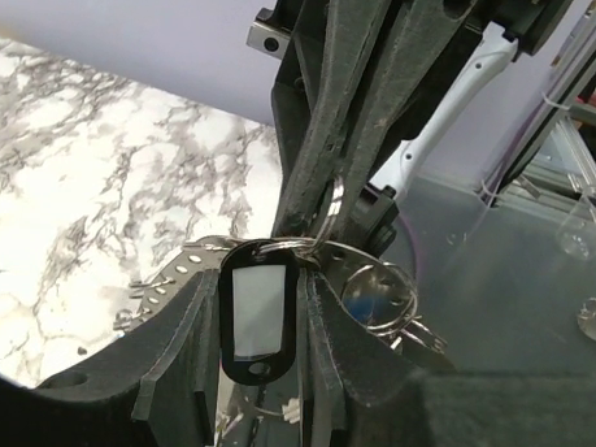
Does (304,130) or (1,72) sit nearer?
(304,130)

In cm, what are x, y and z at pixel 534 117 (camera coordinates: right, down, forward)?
(33.8, -15.2, 73.3)

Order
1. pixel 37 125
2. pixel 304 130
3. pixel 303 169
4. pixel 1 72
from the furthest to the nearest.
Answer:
1. pixel 1 72
2. pixel 37 125
3. pixel 304 130
4. pixel 303 169

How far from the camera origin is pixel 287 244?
138 mm

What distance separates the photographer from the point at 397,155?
1.633 feet

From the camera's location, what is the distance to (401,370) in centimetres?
7.7

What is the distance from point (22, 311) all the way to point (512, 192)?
75.0 centimetres

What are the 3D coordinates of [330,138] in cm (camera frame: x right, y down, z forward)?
(0.9, -2.4, 14.1)

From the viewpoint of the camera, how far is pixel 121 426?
0.174 feet

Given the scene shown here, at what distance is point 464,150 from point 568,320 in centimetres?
29.1

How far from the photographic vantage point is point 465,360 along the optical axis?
0.58 metres

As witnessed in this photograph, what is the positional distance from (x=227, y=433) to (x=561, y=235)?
2.034 feet

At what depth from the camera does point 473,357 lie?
589mm

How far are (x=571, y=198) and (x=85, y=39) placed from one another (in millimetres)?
868

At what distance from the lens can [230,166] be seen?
0.70 m

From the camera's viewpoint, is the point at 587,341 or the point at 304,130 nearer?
the point at 304,130

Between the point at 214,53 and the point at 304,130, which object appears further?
the point at 214,53

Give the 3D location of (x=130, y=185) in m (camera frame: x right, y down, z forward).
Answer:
(-0.206, -0.047, 0.618)

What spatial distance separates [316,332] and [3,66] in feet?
2.56

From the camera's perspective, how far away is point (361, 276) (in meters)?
0.15

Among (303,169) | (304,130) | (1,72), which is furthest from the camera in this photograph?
(1,72)

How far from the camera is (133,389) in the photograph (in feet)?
0.21

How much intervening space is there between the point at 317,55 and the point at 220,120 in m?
0.62
